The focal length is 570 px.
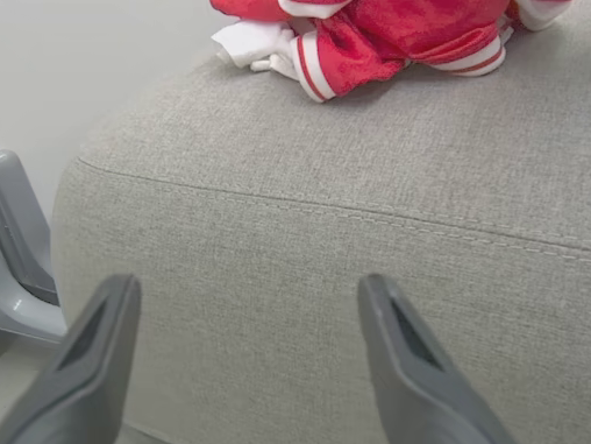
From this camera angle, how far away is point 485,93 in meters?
0.320

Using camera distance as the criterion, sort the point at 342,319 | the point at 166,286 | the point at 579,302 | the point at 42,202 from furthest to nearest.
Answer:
the point at 42,202, the point at 166,286, the point at 342,319, the point at 579,302

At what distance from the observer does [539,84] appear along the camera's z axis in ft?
1.048

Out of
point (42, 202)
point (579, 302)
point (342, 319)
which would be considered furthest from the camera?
point (42, 202)

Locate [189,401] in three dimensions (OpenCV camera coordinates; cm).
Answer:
(-7.3, 12.5, 38.5)

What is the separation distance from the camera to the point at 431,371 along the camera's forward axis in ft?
0.265

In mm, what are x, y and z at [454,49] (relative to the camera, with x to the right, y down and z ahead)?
(88, -95, 323)

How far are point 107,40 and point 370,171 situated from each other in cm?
59.9

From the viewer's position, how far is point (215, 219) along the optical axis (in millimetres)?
318

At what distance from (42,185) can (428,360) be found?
2.324ft

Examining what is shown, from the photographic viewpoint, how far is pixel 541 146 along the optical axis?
0.920ft

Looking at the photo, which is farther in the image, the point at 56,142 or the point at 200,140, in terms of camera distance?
the point at 56,142

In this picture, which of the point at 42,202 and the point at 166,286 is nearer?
the point at 166,286

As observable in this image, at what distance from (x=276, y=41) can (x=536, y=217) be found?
21.4cm

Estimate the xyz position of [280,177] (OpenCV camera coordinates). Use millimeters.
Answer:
(-7, -24, 311)

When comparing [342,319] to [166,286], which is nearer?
[342,319]

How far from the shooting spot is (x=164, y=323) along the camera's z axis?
352mm

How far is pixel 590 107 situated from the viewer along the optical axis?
29.5cm

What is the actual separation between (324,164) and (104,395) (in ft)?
0.768

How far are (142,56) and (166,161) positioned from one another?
21.81 inches

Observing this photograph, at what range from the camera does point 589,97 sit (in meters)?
0.303

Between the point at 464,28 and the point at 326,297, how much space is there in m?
0.165

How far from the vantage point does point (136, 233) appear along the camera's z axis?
34.4cm
